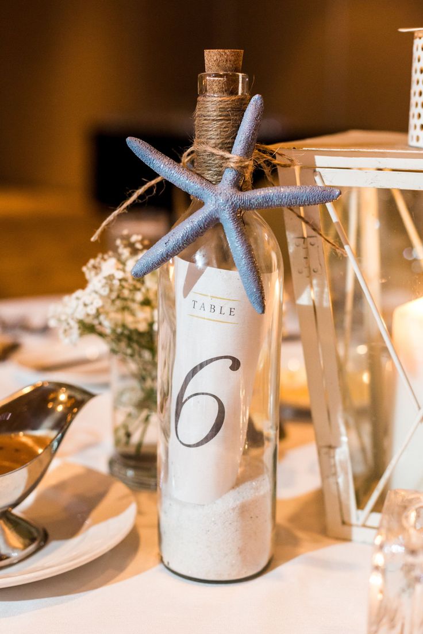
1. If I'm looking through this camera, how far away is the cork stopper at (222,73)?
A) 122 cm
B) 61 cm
B
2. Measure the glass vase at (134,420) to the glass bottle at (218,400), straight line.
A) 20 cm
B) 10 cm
A
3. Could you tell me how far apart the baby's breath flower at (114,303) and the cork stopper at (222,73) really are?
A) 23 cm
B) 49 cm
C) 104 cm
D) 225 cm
A
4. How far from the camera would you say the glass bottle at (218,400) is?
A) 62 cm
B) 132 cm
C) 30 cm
A
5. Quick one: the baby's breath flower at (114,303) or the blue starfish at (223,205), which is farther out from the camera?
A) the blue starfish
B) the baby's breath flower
B
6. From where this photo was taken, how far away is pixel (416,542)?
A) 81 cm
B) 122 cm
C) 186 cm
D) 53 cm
D
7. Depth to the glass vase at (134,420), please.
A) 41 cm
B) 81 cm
B
